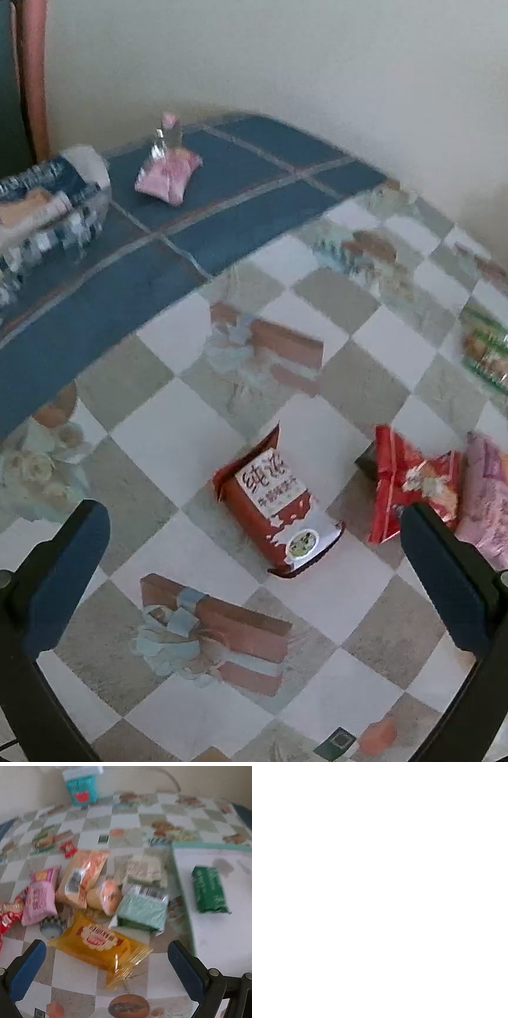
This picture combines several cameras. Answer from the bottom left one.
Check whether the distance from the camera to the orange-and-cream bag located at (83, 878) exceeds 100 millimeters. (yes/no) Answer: yes
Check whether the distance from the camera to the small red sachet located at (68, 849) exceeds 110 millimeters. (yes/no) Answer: yes
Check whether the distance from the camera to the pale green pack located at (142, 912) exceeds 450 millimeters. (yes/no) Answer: no
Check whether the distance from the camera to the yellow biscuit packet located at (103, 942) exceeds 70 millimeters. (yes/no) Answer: yes
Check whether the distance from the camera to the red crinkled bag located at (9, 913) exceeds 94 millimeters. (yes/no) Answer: yes
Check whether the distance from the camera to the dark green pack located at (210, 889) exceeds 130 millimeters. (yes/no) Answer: yes
